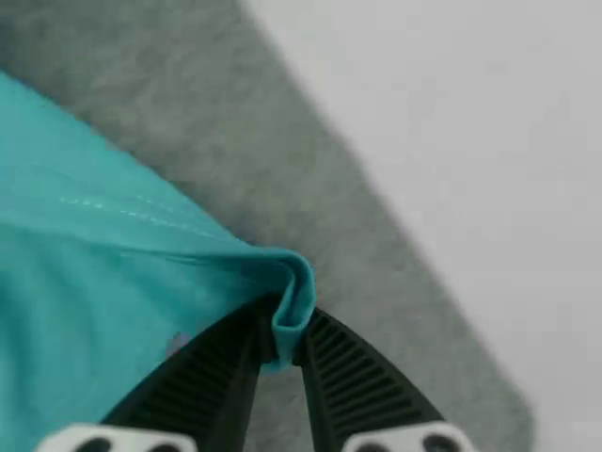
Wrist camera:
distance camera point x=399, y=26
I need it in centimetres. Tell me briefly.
Point x=399, y=26 lies at roughly 28.1 centimetres from the camera.

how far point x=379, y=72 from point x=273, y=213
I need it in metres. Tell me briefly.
A string stretched from point x=379, y=72 to point x=273, y=213 would measure 0.126 metres.

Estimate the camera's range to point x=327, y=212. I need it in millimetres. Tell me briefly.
From the viewpoint of this photo, point x=327, y=212 is 334 millimetres away.

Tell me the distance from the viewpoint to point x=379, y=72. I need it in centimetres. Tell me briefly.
Measured from the camera, point x=379, y=72 is 30.6 centimetres away.

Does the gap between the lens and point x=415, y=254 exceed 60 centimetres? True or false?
False

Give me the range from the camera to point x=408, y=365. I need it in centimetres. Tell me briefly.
From the lens, point x=408, y=365 is about 38.3 centimetres away.

